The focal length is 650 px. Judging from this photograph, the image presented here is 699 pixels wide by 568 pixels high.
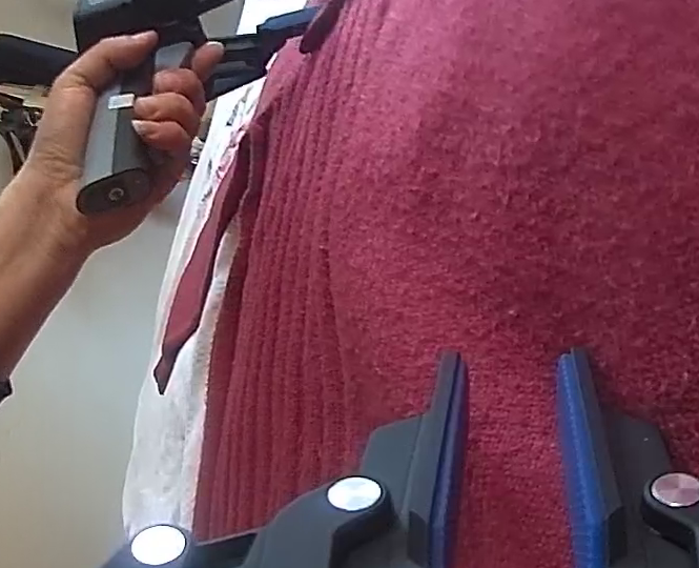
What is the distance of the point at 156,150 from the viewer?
1.159 feet

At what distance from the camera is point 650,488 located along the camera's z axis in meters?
0.08

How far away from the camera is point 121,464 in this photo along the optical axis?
2.38m

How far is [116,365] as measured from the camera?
246.8 cm

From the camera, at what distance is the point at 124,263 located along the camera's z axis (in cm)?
257.3

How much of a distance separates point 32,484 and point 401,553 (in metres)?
2.59

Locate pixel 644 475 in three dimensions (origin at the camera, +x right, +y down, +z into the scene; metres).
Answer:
(0.043, 0.031, 0.088)

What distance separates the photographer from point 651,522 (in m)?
0.08

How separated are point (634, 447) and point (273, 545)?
5.8cm

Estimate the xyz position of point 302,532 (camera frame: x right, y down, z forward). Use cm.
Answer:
(-0.8, 3.3, 8.3)

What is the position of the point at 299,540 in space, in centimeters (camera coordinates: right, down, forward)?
(-0.8, 3.4, 8.2)

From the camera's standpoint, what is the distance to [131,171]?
32.8 cm

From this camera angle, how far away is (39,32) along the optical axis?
100.79 inches

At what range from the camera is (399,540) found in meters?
0.08
